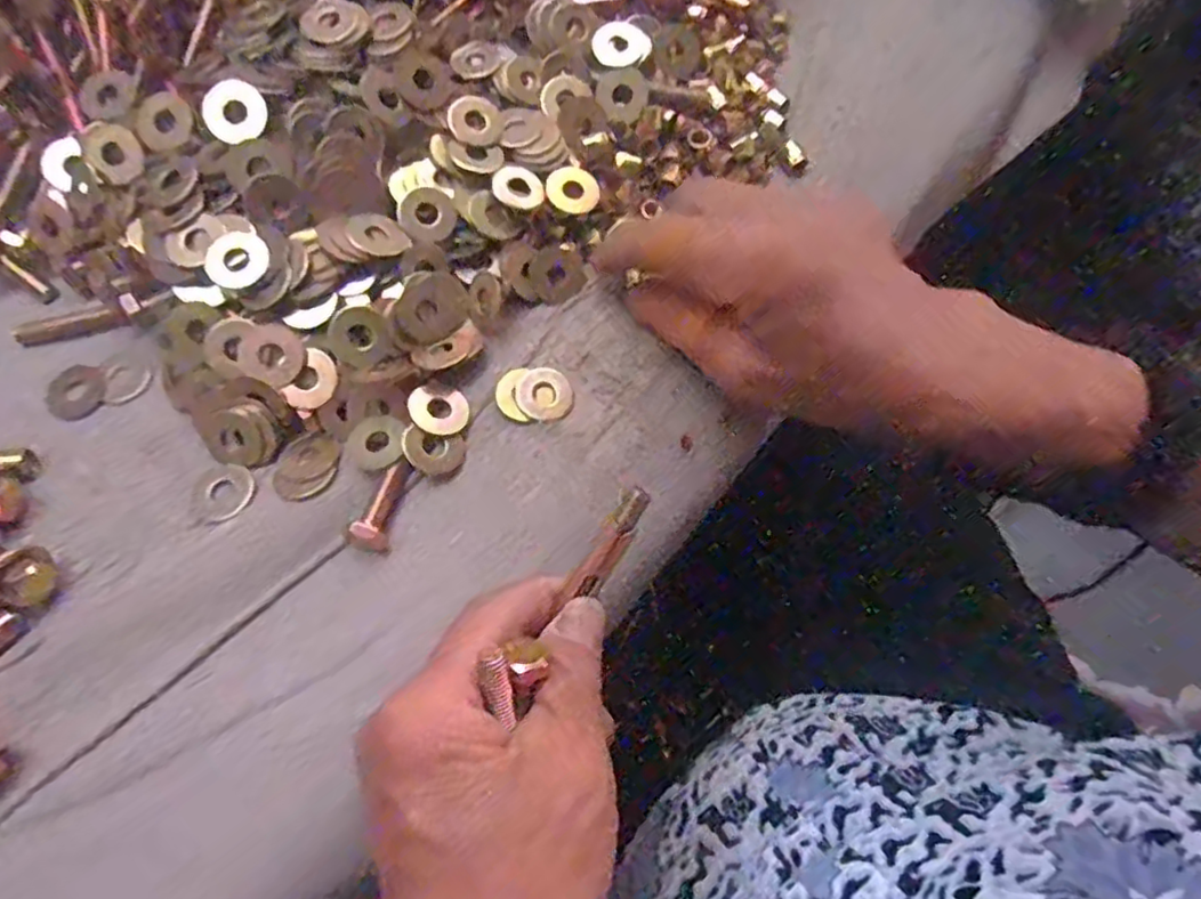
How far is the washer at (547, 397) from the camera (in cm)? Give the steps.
Endpoints: (514, 395), (574, 395)
True size ≈ 2.2 cm
Size in the image = 574 - 514 = 60 px
Focal length ≈ 710 px
Depth = focal length × true size / size in the image = 710 × 2.2 / 60 = 26.0 cm
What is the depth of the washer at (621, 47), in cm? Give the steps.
Endpoints: (590, 45), (652, 45)
True size ≈ 2.5 cm
Size in the image = 652 - 590 = 62 px
Depth = focal length × true size / size in the image = 710 × 2.5 / 62 = 28.6 cm
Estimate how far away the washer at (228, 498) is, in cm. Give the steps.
Endpoints: (193, 494), (256, 494)
True size ≈ 2.1 cm
Size in the image = 256 - 193 = 63 px
Depth = focal length × true size / size in the image = 710 × 2.1 / 63 = 23.7 cm
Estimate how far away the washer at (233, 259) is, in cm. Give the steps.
Endpoints: (204, 258), (270, 258)
True size ≈ 2.2 cm
Size in the image = 270 - 204 = 66 px
Depth = focal length × true size / size in the image = 710 × 2.2 / 66 = 23.7 cm
